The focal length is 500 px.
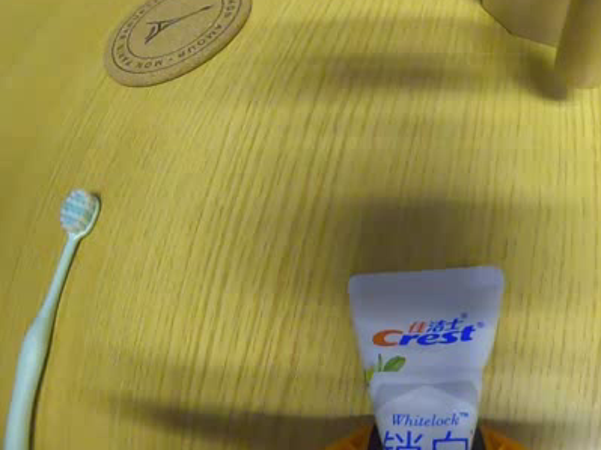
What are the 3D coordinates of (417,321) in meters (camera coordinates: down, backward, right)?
(0.033, -0.138, 0.034)

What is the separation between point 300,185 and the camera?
189mm

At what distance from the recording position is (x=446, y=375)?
0.409ft

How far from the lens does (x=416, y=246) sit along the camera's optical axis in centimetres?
16.6

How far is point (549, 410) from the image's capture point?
0.130 meters

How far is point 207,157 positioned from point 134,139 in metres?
0.047

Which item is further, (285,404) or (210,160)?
(210,160)

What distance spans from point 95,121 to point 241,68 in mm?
87

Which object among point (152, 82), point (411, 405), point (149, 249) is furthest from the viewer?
point (152, 82)

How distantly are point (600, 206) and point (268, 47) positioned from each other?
0.571 feet

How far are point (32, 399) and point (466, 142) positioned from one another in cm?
22.6

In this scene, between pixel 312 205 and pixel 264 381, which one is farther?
pixel 312 205

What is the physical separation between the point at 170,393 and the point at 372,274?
0.093 meters

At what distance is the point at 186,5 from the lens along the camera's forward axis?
26.4 centimetres

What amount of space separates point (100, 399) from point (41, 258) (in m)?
0.083

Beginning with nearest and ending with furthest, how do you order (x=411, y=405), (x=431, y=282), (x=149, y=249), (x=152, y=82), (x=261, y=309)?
(x=411, y=405) → (x=431, y=282) → (x=261, y=309) → (x=149, y=249) → (x=152, y=82)

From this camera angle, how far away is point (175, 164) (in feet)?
0.694

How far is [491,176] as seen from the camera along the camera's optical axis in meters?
0.168

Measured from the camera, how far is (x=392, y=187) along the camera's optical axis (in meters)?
0.178

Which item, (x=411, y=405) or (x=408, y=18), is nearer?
(x=411, y=405)

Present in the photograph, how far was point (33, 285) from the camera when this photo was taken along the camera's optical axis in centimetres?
21.0

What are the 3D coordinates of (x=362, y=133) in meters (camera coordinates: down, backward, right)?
(-0.042, -0.191, 0.024)

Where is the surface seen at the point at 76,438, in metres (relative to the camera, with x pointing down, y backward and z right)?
(0.100, -0.174, -0.103)
